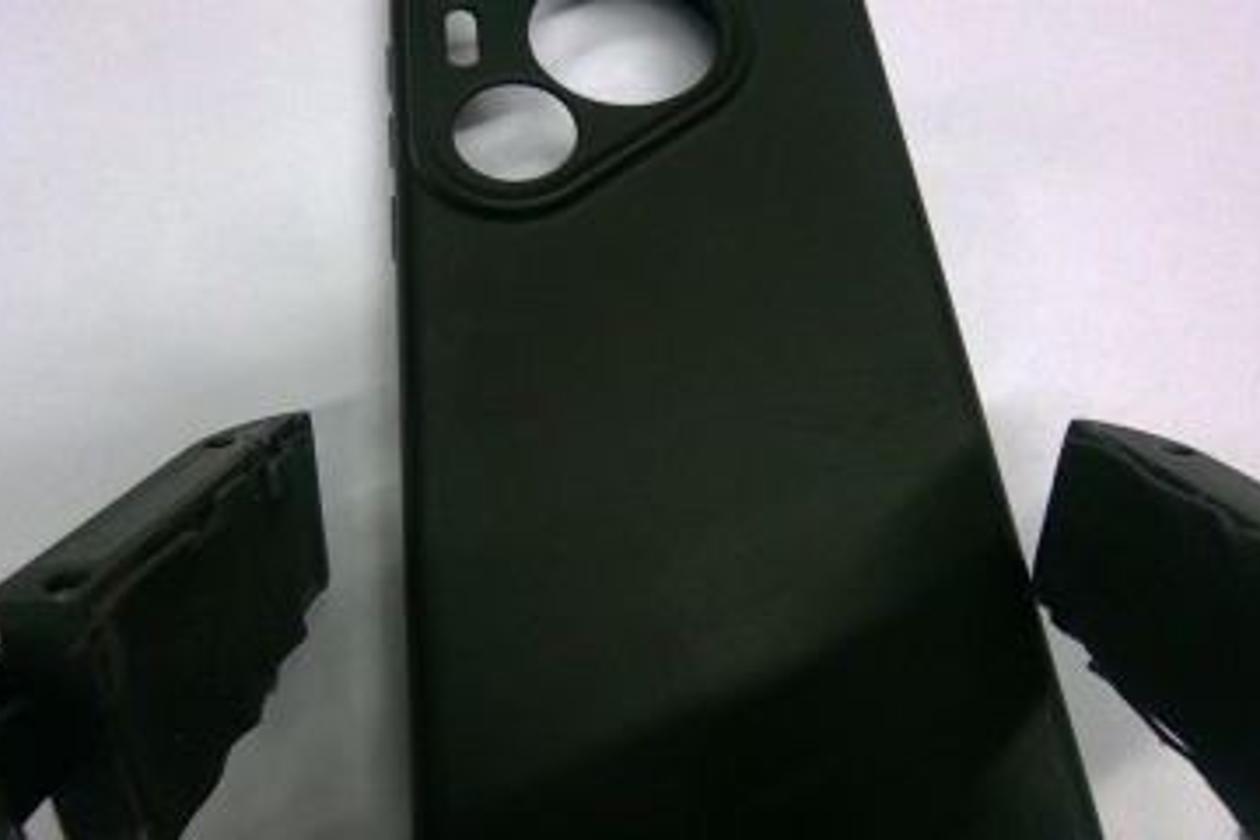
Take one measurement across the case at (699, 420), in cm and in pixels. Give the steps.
Actual size: about 6.9 cm
Edge pixels: (406, 430), (983, 412)
Size in pixels = sqrt((983 - 406)^2 + (430 - 412)^2) = 577 px
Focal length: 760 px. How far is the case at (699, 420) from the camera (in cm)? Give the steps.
Depth = focal length * actual size / size in pixels = 760 * 6.9 / 577 = 9.1 cm
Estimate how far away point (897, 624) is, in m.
0.085
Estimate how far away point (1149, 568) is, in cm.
7.3
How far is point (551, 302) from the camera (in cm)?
9.3
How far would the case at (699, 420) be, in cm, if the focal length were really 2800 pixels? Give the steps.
Depth = focal length * actual size / size in pixels = 2800 * 6.9 / 577 = 33.5 cm
